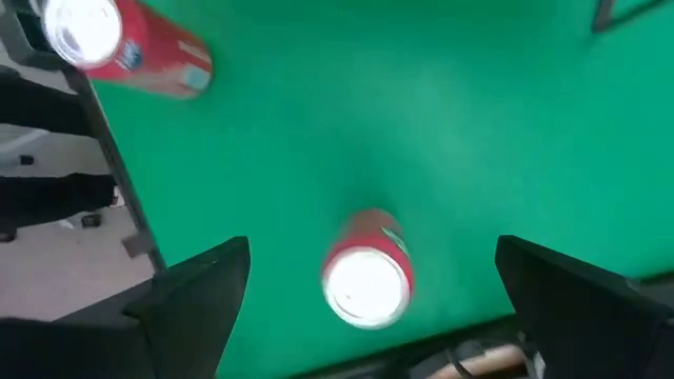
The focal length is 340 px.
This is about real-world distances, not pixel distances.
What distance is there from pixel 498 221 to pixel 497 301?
0.284 ft

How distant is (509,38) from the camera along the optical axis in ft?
1.019

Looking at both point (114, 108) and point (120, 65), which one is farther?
point (114, 108)

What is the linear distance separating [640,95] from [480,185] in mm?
161

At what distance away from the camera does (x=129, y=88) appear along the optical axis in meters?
0.356

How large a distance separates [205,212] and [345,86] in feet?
0.660

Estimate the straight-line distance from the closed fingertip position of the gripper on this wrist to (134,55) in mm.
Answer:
229

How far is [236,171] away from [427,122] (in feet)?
0.663

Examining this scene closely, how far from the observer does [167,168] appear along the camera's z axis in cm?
36.7

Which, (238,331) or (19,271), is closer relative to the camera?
(238,331)

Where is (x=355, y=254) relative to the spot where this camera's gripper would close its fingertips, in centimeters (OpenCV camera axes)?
(0.1, 2.5, 12.4)

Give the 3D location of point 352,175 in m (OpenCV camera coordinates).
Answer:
(0.014, -0.016, 0.348)

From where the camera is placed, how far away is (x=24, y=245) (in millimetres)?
1418

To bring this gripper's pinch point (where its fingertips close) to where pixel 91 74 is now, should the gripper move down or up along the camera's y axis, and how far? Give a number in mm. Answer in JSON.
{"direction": "up", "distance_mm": 99}

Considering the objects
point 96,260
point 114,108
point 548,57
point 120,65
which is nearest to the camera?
point 120,65

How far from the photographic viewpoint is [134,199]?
0.377m

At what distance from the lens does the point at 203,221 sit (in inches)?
14.67

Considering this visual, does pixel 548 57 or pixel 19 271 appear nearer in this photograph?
pixel 548 57

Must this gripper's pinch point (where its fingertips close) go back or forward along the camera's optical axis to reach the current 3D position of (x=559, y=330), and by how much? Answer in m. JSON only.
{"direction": "back", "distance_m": 0.030}

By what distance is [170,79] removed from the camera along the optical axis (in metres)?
0.282

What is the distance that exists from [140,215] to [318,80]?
0.249 metres

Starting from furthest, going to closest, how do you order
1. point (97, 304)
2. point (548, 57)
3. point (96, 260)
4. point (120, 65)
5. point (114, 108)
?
point (96, 260)
point (114, 108)
point (548, 57)
point (120, 65)
point (97, 304)

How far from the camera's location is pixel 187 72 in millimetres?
300

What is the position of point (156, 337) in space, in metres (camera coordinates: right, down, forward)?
(-0.033, 0.027, 0.061)

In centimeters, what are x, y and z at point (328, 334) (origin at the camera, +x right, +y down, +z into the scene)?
(-1.1, 16.0, 37.9)

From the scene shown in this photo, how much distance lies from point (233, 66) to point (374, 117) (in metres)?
0.152

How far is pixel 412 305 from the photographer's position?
14.34 inches
